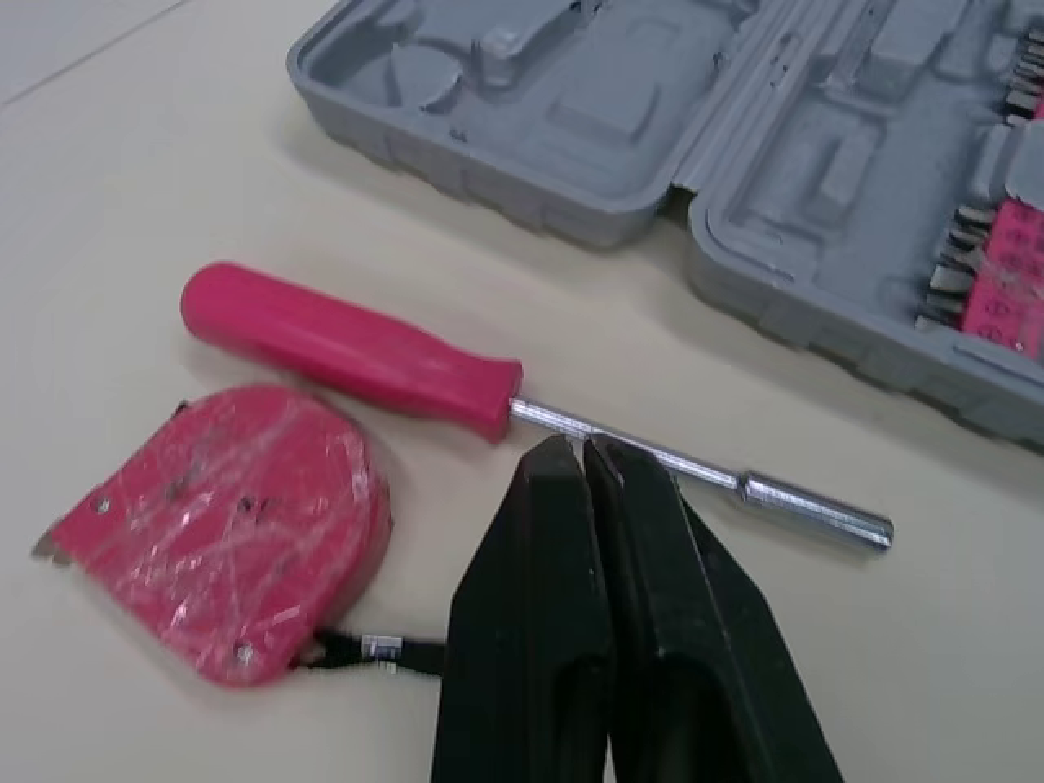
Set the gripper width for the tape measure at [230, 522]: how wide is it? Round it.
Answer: 0.06 m.
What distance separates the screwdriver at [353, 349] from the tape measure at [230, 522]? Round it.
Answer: 0.04 m.
